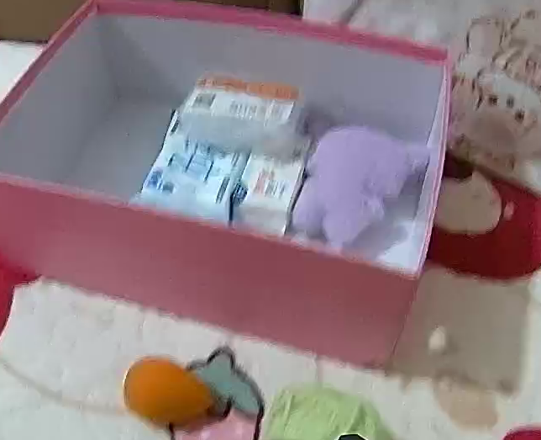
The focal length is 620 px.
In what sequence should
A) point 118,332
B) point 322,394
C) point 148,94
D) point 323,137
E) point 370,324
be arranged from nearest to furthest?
point 322,394 → point 370,324 → point 118,332 → point 323,137 → point 148,94

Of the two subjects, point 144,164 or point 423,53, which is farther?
point 144,164

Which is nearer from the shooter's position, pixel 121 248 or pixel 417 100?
pixel 121 248

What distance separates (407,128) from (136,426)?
30.0 cm

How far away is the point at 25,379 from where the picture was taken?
37.0 cm

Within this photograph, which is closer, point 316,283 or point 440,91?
point 316,283

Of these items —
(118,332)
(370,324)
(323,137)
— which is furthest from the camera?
(323,137)

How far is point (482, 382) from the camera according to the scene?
0.38 meters

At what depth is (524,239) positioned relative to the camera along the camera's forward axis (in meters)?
0.45

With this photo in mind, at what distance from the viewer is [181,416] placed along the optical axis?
0.35 meters

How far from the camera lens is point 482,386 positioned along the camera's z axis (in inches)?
14.81

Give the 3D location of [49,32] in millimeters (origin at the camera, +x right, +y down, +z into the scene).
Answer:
(-211, -192, 577)

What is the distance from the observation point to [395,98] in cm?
46.5

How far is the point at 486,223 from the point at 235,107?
0.680 ft

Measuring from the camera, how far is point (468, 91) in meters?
0.47

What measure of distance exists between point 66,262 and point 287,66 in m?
0.22

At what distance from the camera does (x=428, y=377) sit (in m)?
0.38

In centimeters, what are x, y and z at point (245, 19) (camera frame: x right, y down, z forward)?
(-1.4, -14.9, 45.1)

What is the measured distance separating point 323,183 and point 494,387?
0.18 metres

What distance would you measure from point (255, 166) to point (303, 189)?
41 millimetres

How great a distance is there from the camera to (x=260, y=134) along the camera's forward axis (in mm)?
457

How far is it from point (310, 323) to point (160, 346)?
0.10 metres

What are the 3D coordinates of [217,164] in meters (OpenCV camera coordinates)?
(-0.039, -0.042, 0.467)
